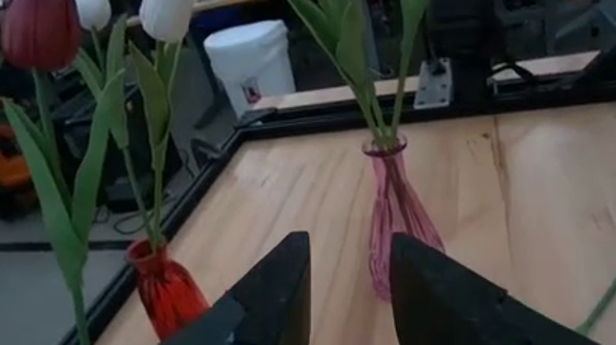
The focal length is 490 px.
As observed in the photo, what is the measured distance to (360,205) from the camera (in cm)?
56.8

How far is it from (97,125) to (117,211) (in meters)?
2.422

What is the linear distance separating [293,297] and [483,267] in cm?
40.0

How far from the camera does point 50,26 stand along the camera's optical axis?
211mm

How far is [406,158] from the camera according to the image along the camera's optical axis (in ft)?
2.072

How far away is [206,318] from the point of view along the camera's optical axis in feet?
0.218

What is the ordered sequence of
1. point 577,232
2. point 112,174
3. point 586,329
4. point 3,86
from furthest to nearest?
point 3,86
point 112,174
point 577,232
point 586,329

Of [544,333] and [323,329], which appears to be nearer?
[544,333]

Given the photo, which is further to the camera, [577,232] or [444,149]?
[444,149]

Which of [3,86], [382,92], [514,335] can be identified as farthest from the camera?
[3,86]

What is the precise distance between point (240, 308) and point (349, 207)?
1.655 ft

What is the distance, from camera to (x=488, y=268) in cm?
43.3

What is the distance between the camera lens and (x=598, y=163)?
1.704ft

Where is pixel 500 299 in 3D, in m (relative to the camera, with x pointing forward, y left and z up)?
(0.073, -0.029, -0.019)

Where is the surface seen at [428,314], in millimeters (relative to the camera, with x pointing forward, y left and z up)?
(82, -20, -24)

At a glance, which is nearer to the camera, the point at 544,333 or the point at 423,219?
the point at 544,333

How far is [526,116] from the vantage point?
644 millimetres

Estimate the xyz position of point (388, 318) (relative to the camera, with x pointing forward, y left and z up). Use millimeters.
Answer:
(413, -69, -124)

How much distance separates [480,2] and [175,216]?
18.56 inches

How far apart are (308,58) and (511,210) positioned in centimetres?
306.9

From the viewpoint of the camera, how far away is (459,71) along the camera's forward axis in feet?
2.260

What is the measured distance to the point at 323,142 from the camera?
0.731 metres

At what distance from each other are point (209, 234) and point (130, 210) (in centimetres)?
203.2
